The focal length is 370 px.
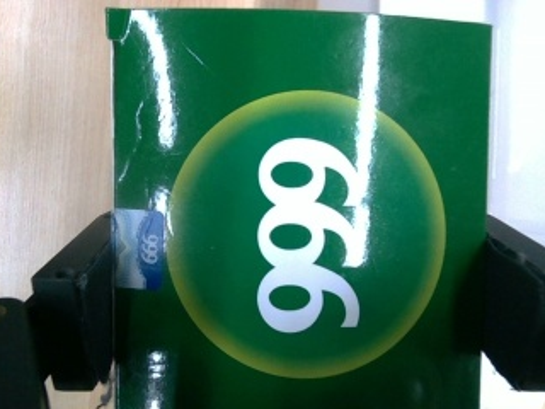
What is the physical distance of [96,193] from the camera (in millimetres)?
254

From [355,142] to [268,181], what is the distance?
0.02 metres

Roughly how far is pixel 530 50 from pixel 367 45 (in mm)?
327

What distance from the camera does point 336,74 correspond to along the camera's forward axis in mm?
75

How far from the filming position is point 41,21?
245 mm

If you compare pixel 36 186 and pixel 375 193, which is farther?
pixel 36 186

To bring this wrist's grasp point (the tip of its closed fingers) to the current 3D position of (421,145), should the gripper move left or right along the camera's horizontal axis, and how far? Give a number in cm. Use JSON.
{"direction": "right", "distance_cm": 2.6}

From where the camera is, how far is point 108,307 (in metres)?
0.07

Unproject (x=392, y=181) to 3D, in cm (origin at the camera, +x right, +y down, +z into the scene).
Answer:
(2.5, -0.5, 7.7)

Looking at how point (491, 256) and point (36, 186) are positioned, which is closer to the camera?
point (491, 256)

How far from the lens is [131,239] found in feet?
0.25

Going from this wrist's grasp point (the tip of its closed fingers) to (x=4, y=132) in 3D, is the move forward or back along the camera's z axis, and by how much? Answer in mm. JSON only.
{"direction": "forward", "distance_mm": 130}

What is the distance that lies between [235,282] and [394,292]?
3.3 centimetres

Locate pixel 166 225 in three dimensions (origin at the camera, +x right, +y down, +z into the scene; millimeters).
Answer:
(-22, 4, 75)

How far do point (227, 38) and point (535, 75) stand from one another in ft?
1.13

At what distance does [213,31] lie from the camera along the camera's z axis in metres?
0.07

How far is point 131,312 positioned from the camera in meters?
0.08

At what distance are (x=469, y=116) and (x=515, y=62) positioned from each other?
0.994 feet

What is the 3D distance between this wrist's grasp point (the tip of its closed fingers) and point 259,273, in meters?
0.04

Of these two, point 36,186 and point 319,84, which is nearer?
point 319,84

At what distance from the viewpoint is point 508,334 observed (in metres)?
0.08

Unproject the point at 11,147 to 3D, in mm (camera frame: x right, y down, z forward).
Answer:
(-177, -39, 243)

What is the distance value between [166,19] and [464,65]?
61mm

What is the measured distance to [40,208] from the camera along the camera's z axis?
24.7 centimetres

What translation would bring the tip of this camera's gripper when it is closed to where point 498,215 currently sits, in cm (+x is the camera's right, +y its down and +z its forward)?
(18.3, 0.3, 20.1)
